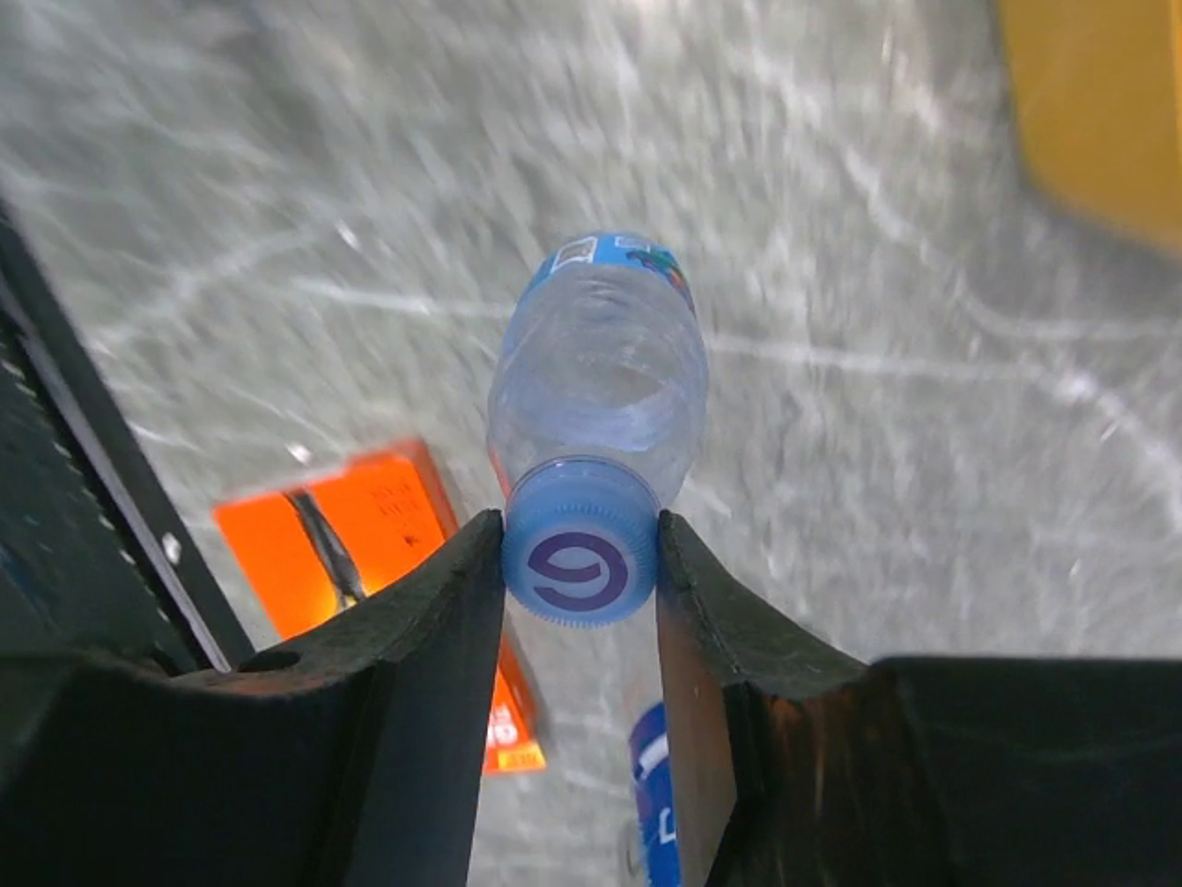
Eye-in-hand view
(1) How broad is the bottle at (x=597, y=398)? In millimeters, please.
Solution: approx. 56 millimeters
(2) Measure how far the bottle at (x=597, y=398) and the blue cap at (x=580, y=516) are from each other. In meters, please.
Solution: approx. 0.054 meters
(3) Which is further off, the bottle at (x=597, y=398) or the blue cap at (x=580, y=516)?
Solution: the bottle
